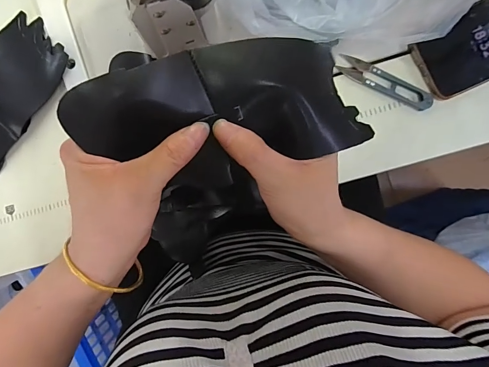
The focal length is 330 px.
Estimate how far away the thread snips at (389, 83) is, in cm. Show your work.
Endpoints: (335, 58), (431, 106)
Physical size ≈ 11.3 cm
Apparent size = √((431 − 335)² + (106 − 58)²) = 107 px
Distance from the camera = focal length × physical size / apparent size = 330 × 11.3 / 107 = 34.9 cm
